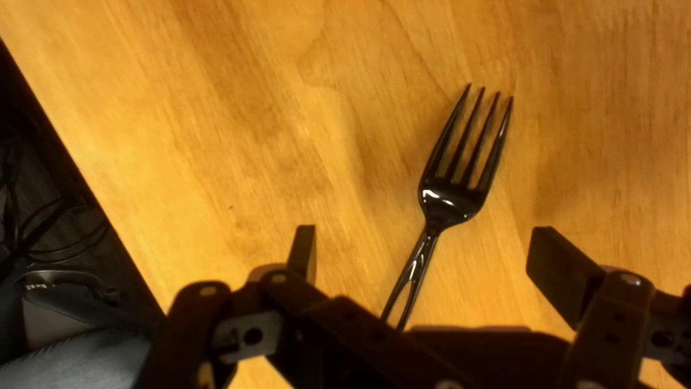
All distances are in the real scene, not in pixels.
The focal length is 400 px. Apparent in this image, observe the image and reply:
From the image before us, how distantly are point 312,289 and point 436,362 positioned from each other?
0.150 feet

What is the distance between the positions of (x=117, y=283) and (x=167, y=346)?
0.932m

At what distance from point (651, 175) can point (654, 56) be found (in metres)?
0.047

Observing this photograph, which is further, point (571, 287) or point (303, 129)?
point (303, 129)

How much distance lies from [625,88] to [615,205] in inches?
1.93

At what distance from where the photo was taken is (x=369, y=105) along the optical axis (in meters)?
0.181

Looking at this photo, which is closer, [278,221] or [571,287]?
[571,287]

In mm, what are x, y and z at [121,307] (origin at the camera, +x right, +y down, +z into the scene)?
(-481, 237, 844)

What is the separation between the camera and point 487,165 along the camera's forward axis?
0.168 meters

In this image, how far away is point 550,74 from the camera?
0.159 metres

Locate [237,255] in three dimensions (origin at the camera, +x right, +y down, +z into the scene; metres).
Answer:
(-0.064, 0.034, 0.231)

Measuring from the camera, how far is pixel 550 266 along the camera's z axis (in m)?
0.143

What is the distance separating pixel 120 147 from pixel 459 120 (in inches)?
7.26

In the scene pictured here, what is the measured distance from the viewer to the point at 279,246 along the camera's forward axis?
221 mm

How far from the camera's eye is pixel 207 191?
8.67 inches

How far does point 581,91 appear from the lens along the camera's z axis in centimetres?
15.9

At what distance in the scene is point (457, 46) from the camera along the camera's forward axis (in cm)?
16.4

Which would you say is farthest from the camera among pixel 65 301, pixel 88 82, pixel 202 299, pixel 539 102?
pixel 65 301

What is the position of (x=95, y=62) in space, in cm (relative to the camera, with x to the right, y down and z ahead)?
(-13.2, -7.0, 20.8)

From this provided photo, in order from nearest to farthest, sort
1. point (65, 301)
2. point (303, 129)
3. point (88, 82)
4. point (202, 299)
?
point (202, 299)
point (303, 129)
point (88, 82)
point (65, 301)

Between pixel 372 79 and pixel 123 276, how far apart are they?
2.976 feet

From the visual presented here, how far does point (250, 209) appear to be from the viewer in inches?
8.56

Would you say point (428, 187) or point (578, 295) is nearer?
point (578, 295)
